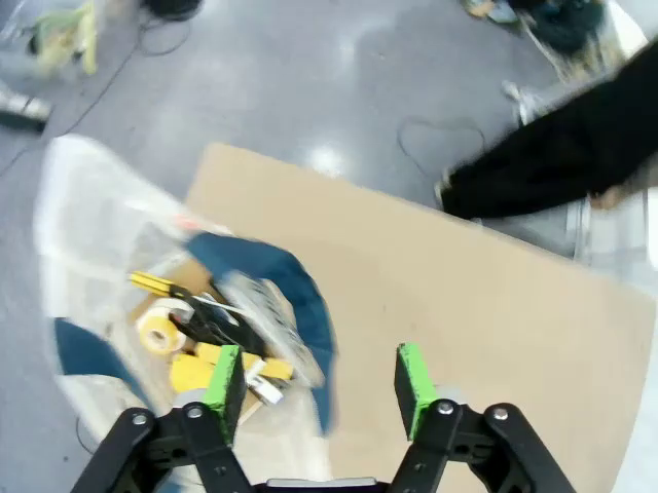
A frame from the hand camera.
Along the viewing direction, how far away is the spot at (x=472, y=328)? 1.9 ft
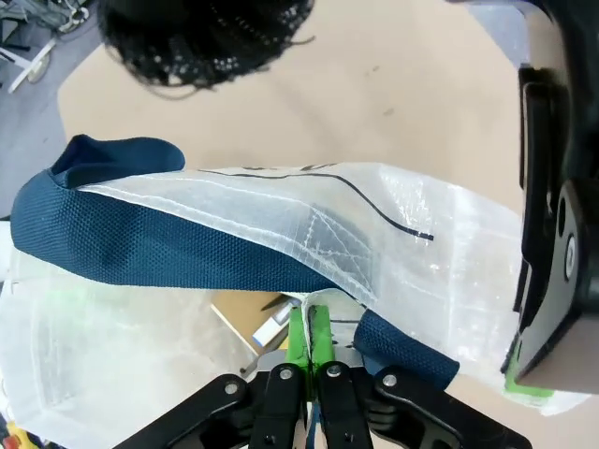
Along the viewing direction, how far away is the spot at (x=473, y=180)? 1.2 ft
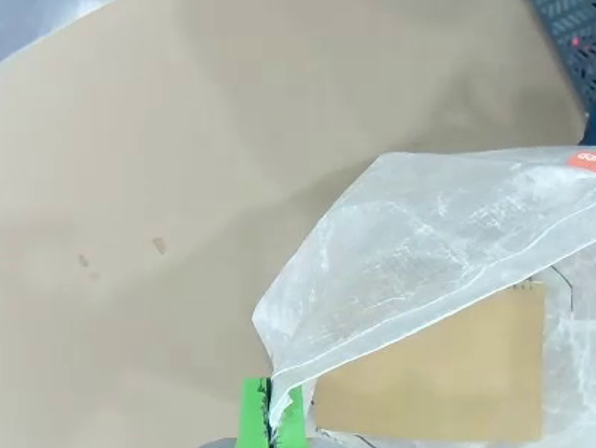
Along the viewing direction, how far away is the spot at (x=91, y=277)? 1.2 ft
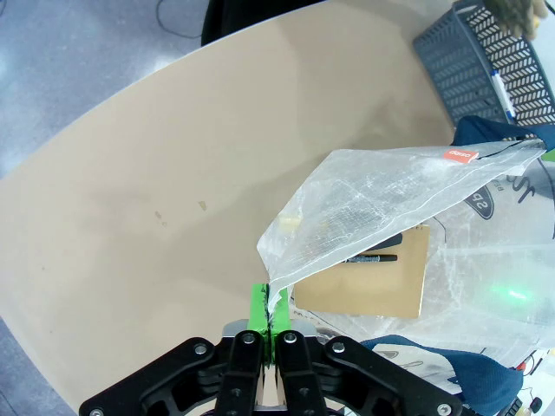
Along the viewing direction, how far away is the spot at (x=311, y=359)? 0.3 ft
